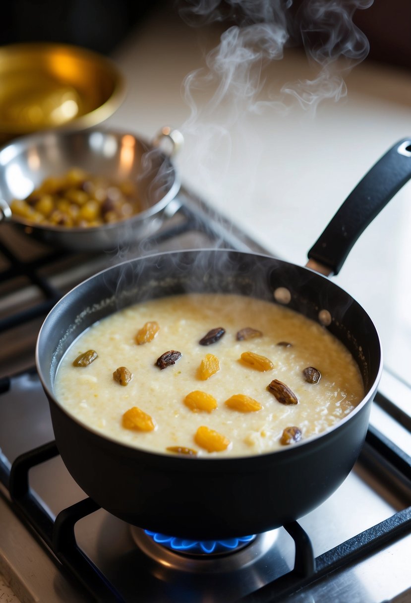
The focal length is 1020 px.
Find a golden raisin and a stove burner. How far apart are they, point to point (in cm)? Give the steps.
Golden raisin: at (243, 403), depth ≈ 50.5 cm
Stove burner: at (204, 553), depth ≈ 48.7 cm
Offset in the image plane ≈ 7.2 cm
Depth offset = 50.5 - 48.7 = 1.8 cm
Straight-line distance = √(offset in the image plane² + depth offset²) = √(7.2² + 1.8²) = 7.4 cm
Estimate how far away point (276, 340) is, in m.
0.570
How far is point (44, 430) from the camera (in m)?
0.564
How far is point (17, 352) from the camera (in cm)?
62.0
